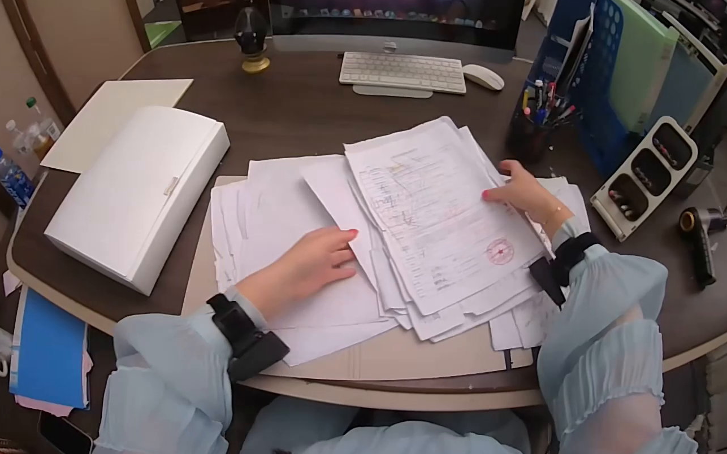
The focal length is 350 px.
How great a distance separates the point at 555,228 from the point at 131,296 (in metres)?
0.605

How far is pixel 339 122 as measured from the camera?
63.2 centimetres

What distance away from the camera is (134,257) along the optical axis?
1.320ft

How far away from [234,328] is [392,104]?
528 mm

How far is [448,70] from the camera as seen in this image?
2.359 ft

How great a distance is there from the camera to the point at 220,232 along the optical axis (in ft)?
1.634

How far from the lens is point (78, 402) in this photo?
1.298 ft

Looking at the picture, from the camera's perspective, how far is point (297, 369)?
1.320 feet

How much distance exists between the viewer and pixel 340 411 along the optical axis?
1.654ft

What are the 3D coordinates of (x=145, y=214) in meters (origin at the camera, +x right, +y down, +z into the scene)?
(-0.317, -0.009, 0.435)

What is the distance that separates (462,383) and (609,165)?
0.520 metres

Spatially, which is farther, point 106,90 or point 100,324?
point 106,90

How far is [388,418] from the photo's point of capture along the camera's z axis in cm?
53.0

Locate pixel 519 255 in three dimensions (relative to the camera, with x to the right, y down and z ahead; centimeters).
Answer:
(22.4, 4.7, 46.3)

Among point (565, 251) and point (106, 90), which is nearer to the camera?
point (565, 251)

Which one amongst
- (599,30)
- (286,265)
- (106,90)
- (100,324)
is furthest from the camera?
(106,90)

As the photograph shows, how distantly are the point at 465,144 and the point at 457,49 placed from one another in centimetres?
37.0

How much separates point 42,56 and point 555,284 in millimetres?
1529

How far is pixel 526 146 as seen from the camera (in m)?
0.579

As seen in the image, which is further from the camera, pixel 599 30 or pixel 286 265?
pixel 599 30

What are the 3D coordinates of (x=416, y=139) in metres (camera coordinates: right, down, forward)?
(0.094, -0.151, 0.590)

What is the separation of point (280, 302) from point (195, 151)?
0.983 ft

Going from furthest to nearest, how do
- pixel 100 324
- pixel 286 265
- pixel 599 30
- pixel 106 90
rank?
pixel 106 90 → pixel 599 30 → pixel 100 324 → pixel 286 265
